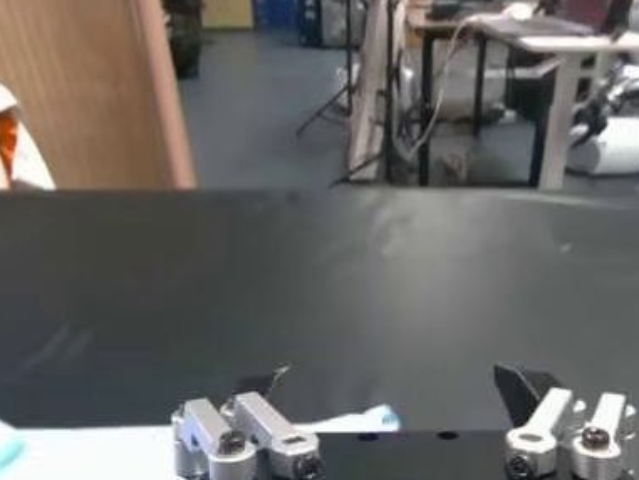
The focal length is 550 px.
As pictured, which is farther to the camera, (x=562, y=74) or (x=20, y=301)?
(x=562, y=74)

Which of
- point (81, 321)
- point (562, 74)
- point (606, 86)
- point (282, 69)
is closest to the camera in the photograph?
point (81, 321)

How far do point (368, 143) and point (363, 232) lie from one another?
2114 millimetres

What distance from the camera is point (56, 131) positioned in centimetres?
184.4

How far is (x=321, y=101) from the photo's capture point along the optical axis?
404.6 centimetres

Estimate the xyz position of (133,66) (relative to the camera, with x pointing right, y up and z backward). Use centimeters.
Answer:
(-60.5, 56.7, -187.0)

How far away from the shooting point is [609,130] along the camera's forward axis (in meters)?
2.519

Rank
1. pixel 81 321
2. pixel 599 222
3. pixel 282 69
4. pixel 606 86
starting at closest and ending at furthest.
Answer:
pixel 81 321 < pixel 599 222 < pixel 606 86 < pixel 282 69

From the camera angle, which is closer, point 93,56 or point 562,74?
point 562,74

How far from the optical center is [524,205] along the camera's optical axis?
511 mm

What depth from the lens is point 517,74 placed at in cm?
359.2

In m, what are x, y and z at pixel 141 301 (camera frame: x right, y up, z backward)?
(-0.126, -0.044, -0.408)

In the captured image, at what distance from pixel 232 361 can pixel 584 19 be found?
4.994 feet

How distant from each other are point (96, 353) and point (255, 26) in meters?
6.716

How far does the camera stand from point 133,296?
1.361ft

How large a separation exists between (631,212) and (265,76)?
4.582m

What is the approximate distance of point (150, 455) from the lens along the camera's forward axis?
0.282 meters

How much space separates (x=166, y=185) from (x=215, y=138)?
4.584 feet

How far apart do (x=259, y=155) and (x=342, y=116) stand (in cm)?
82.2

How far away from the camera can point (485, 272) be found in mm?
413

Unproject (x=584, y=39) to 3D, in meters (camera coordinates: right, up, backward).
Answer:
(0.675, 0.510, -1.349)

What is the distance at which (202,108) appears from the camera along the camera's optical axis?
4025 mm

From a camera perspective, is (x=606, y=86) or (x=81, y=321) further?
(x=606, y=86)
